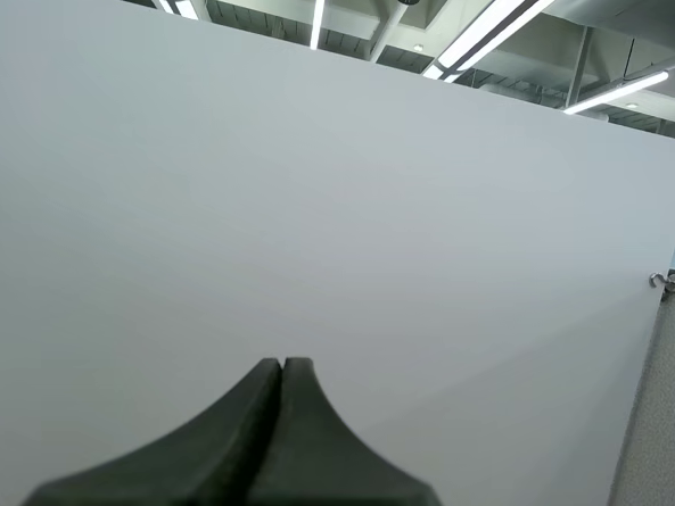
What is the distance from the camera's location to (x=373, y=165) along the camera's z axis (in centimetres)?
44.7

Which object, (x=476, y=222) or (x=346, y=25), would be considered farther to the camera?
(x=346, y=25)

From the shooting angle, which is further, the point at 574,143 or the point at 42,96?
the point at 574,143

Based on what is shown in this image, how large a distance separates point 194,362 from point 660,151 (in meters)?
0.548

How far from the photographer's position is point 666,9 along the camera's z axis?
225.5cm

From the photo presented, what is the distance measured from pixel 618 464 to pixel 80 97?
0.704 metres

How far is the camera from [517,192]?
467 mm

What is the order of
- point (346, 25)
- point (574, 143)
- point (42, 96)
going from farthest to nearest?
point (346, 25), point (574, 143), point (42, 96)

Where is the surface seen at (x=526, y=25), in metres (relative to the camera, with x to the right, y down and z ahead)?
(1.751, -2.112, 4.077)

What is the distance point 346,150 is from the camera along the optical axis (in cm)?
44.3

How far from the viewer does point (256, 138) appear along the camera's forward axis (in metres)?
0.432

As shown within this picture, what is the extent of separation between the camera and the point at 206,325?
1.450 feet

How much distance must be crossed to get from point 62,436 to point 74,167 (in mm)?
270

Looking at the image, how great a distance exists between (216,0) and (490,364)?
14.390 ft

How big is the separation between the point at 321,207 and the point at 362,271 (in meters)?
0.077

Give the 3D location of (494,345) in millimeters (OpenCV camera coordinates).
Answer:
(171, 100, 478)

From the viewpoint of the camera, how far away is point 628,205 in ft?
1.585

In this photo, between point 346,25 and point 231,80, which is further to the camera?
point 346,25

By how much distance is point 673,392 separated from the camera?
1.559 ft

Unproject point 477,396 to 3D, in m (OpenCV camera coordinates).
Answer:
(0.154, 0.158, 0.481)

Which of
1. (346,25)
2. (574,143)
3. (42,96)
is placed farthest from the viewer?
(346,25)

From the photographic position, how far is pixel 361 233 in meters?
0.451

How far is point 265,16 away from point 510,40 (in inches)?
94.60
